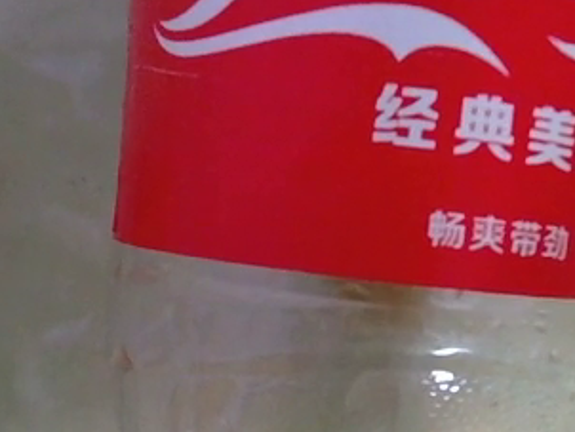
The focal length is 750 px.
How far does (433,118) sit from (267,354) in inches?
1.06

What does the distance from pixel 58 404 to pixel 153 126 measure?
0.071 metres

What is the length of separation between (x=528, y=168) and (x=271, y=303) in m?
0.027

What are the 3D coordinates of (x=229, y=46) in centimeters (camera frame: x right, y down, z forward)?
(-0.5, -1.5, 7.0)

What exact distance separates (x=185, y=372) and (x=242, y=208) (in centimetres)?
1.8

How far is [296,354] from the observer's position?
71 mm

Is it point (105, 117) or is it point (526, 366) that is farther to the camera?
point (105, 117)

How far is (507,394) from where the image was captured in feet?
0.239

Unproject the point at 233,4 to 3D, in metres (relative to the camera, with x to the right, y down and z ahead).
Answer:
(-0.005, -0.019, 0.069)

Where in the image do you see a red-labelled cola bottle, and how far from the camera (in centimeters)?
(374,307), 6.9 centimeters

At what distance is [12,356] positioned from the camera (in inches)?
5.05

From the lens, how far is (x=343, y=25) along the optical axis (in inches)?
2.60

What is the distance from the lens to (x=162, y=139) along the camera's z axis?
2.97 inches

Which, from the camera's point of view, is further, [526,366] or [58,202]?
[58,202]

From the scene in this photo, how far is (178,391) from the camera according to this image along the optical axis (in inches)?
2.99

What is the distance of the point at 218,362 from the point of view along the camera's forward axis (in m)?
0.073

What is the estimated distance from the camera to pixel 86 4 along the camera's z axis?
0.417ft
